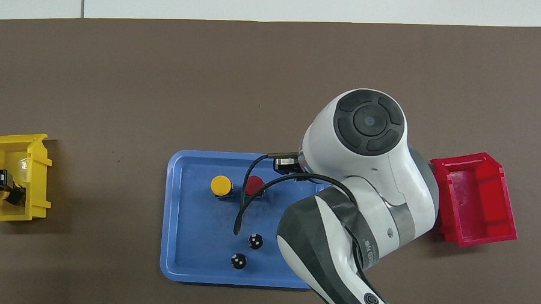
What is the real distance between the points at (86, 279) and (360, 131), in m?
0.666
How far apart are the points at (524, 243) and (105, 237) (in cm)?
86.0
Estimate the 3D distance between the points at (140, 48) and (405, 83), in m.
0.576
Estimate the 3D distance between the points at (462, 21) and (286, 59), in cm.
39.4
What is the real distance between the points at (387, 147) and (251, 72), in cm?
55.4
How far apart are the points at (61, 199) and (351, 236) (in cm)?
65.8
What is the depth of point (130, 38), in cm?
89.0
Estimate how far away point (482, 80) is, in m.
0.883
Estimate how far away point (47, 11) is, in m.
0.907
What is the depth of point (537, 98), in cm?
88.0
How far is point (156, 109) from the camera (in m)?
0.881
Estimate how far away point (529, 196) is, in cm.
85.1
